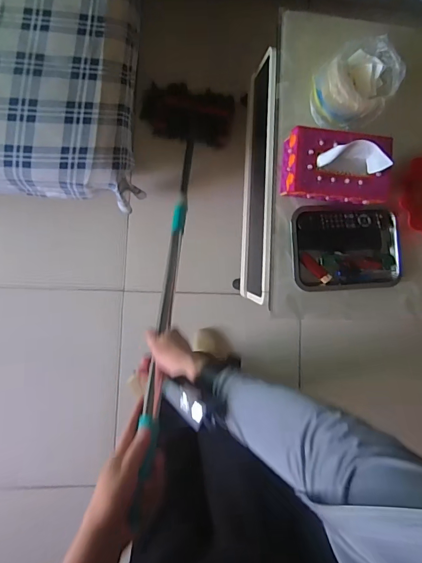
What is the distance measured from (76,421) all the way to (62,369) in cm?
21.3

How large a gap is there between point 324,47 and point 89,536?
99.2 cm

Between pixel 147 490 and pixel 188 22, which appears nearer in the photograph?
pixel 147 490

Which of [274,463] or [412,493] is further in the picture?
[274,463]

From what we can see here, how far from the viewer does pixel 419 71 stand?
902 millimetres

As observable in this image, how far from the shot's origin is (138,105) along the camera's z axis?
49.81 inches

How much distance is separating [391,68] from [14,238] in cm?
134.7

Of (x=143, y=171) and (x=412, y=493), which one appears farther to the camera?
(x=143, y=171)

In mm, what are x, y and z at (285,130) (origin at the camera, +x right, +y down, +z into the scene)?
(171, -349, 836)

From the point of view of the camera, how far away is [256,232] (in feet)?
3.777

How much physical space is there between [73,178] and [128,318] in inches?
23.47

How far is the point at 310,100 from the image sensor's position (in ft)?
2.760

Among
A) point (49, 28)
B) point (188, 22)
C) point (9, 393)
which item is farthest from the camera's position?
point (9, 393)

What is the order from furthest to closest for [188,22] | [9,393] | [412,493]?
[9,393]
[188,22]
[412,493]

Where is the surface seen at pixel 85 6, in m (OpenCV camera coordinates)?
(-0.288, -0.631, 0.793)

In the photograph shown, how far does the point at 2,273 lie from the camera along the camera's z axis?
1.442 m

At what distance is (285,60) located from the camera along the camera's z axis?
2.726 ft

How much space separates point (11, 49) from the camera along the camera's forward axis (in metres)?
0.765

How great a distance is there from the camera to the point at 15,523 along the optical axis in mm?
1517

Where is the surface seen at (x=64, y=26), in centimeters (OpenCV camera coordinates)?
(-32.5, -57.0, 78.1)

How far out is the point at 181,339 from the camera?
649 mm

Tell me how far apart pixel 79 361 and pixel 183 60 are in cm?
128.7

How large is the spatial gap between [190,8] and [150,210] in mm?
687
